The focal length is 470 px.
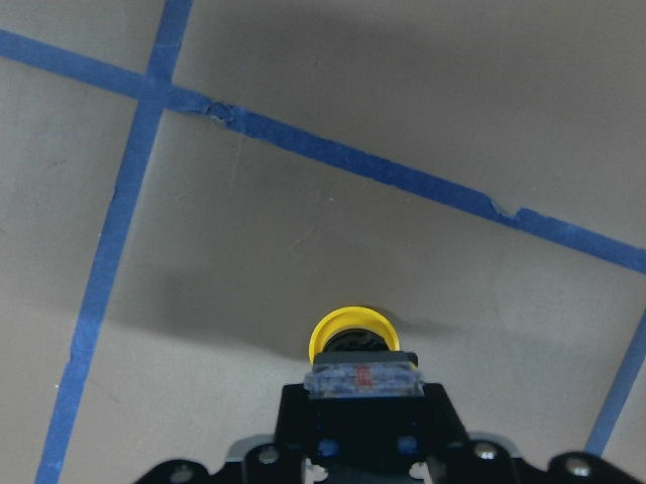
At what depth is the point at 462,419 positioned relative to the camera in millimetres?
216

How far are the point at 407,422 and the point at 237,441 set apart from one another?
4.08 inches

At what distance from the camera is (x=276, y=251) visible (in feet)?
0.655

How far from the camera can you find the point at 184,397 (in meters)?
0.207

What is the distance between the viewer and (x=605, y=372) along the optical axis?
0.708 feet

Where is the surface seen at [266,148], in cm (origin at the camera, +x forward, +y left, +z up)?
(19.3, 2.4, 3.9)

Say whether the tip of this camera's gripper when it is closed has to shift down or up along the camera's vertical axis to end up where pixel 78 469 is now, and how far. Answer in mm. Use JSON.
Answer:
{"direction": "down", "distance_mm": 44}

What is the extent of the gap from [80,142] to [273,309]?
0.104 m

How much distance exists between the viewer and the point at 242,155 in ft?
0.634

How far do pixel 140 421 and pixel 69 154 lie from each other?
119 mm

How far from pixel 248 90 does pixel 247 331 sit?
101mm

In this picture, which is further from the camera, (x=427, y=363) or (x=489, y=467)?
(x=427, y=363)

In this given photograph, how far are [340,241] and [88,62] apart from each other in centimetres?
12.4

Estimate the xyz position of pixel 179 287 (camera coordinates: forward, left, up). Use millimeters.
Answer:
(200, 63, -19)

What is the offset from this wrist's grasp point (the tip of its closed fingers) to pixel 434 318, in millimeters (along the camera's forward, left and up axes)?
(47, -36, 24)

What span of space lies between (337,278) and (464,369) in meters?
0.072

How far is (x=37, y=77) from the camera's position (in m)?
0.185

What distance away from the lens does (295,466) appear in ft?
0.363

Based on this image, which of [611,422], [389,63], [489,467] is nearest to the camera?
[489,467]

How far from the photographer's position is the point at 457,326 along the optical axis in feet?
0.685

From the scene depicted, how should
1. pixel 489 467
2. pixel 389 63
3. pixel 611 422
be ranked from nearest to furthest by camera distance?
pixel 489 467, pixel 389 63, pixel 611 422

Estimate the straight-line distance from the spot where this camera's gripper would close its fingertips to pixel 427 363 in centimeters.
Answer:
6.0

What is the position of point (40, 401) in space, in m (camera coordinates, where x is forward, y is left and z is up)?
(0.204, 0.124, -0.069)

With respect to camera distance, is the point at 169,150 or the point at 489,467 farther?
the point at 169,150

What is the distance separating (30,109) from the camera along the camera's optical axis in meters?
0.186

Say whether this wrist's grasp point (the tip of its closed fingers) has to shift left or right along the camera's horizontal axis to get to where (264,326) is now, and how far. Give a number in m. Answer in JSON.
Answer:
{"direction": "left", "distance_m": 0.039}

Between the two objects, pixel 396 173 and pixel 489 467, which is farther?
pixel 396 173
